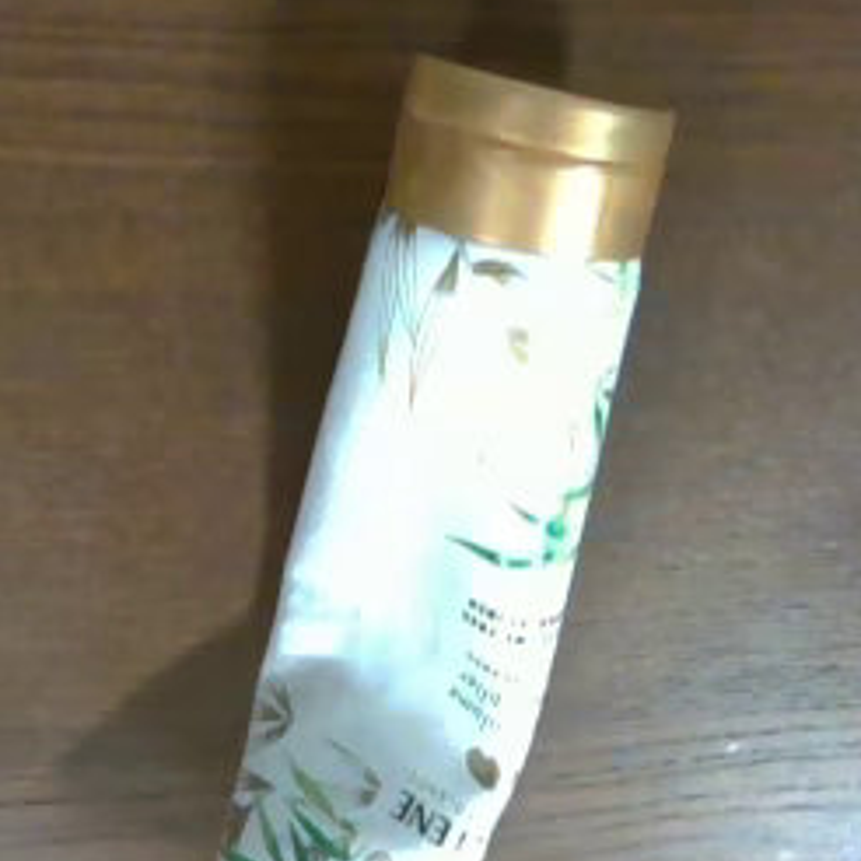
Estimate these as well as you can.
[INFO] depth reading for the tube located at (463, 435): 20.1 centimetres
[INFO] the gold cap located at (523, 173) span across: 2.6 centimetres
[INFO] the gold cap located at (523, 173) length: 4.5 centimetres
